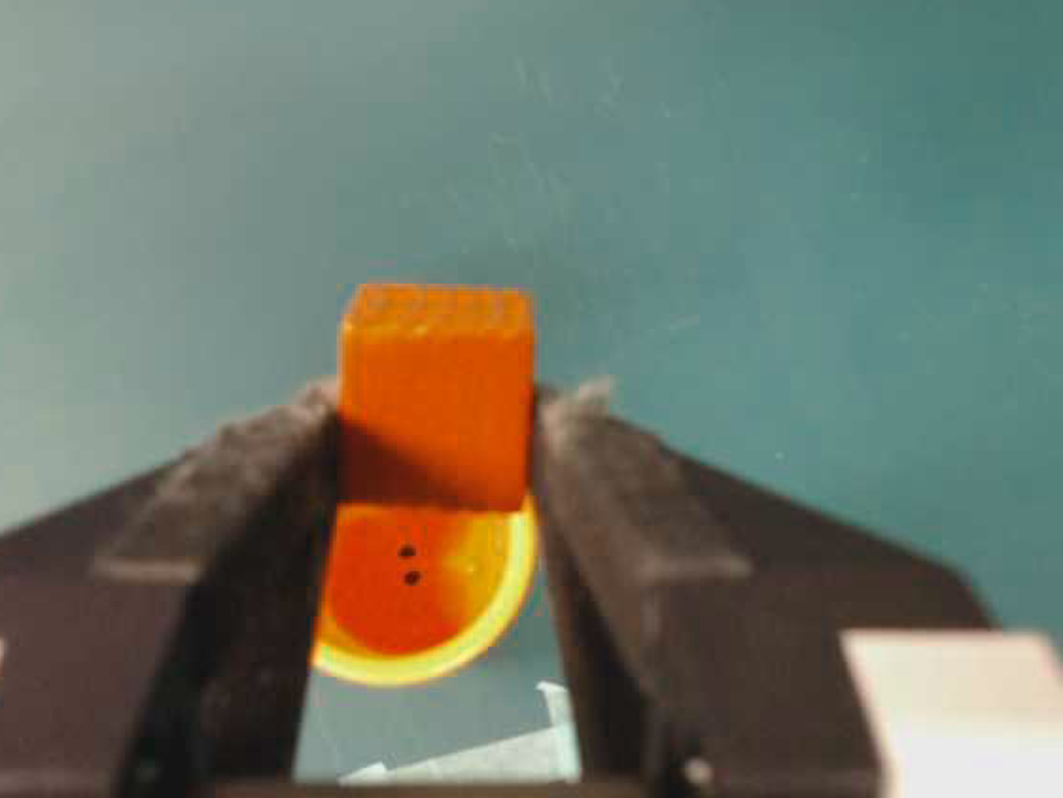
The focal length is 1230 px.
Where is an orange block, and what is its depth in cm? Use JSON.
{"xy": [434, 394], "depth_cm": 13.7}
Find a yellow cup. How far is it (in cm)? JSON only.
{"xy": [418, 600], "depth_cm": 25.5}
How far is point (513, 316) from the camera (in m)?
0.140
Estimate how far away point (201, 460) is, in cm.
12.0
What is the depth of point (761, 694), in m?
0.077
